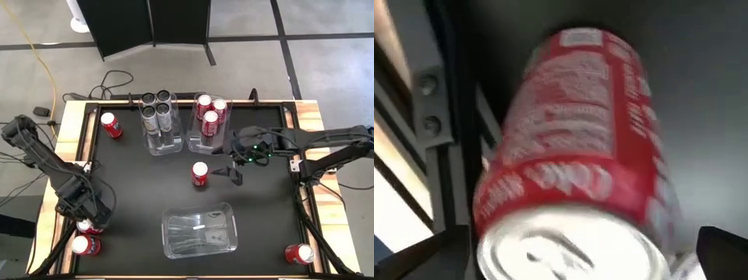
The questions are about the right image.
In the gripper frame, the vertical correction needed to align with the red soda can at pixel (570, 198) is 22 mm up.
